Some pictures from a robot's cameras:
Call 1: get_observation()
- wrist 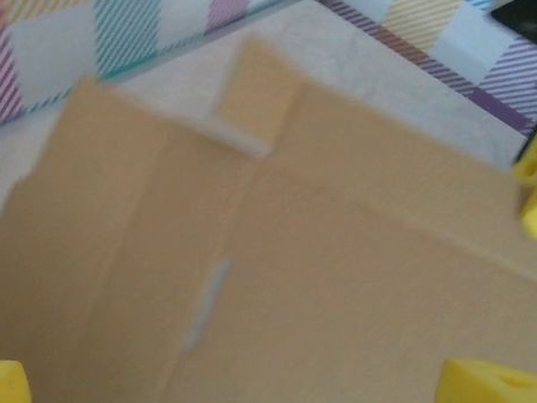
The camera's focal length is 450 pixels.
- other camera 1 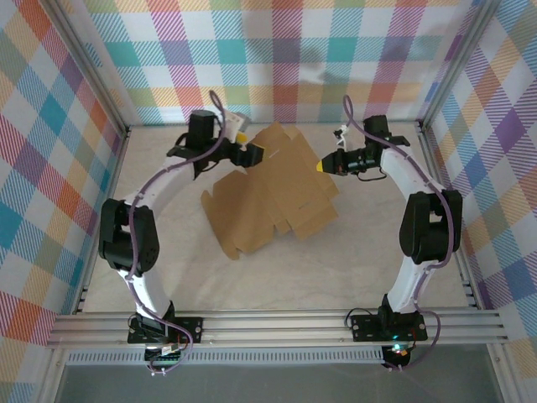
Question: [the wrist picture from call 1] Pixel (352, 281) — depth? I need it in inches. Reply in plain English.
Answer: It's roughly 7.9 inches from the lens.

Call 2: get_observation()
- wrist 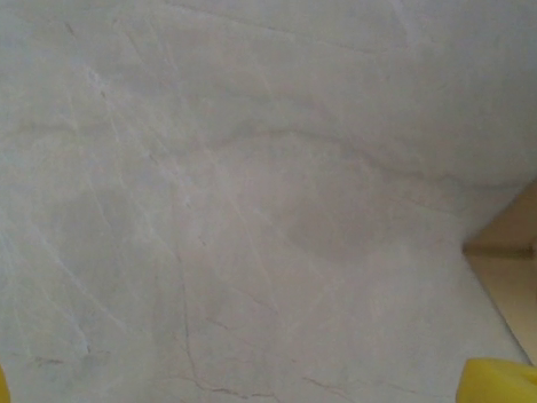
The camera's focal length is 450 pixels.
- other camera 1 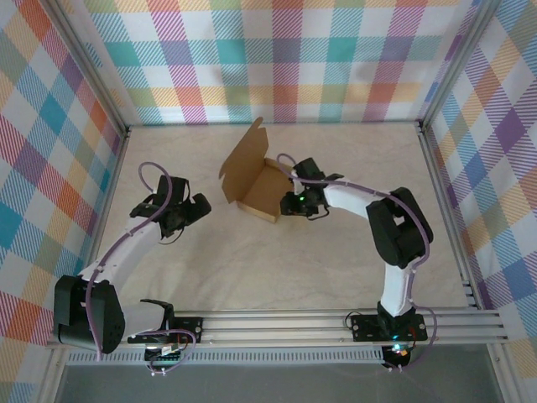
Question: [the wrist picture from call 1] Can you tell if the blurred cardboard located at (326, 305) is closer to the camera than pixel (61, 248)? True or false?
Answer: false

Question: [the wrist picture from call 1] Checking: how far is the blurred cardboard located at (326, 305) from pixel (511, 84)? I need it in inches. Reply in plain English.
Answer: Best guess: 23.8 inches.

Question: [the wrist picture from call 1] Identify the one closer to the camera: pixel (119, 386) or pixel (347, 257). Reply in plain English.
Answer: The closer one is pixel (119, 386).

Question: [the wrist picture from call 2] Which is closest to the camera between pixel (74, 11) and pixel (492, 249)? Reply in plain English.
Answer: pixel (74, 11)

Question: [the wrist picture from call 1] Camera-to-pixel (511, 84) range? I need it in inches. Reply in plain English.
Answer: Somewhere near 26.3 inches.

